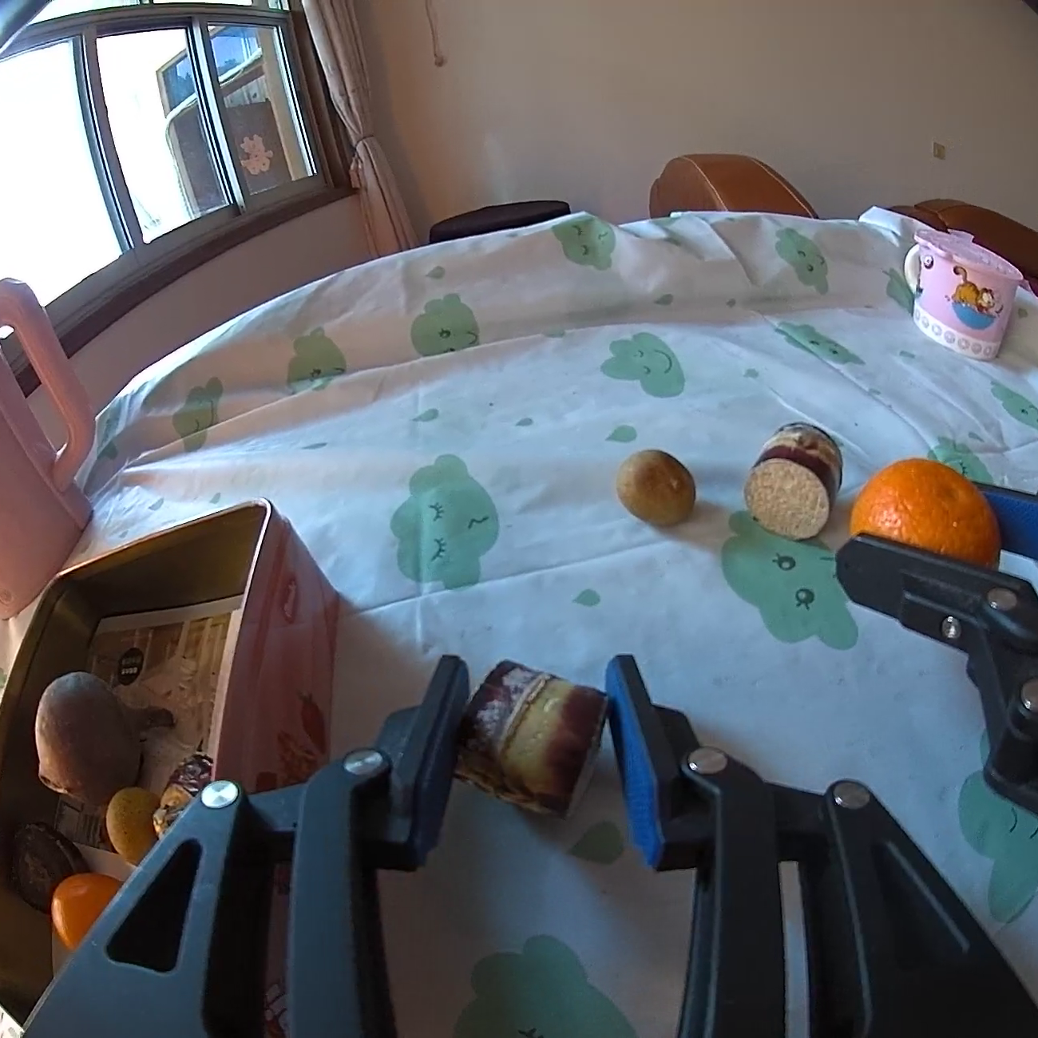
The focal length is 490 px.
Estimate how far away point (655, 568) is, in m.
0.16
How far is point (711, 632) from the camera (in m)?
0.14
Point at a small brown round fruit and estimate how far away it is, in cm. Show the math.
Pixel: (654, 485)
Endpoints: (619, 468), (693, 506)
Apparent span = √((693 − 619)² + (506 − 468)²) = 83 px
Physical span ≈ 3.0 cm
Depth = focal length × physical span / apparent span = 490 × 3.0 / 83 = 17.7 cm
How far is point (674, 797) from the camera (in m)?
0.07
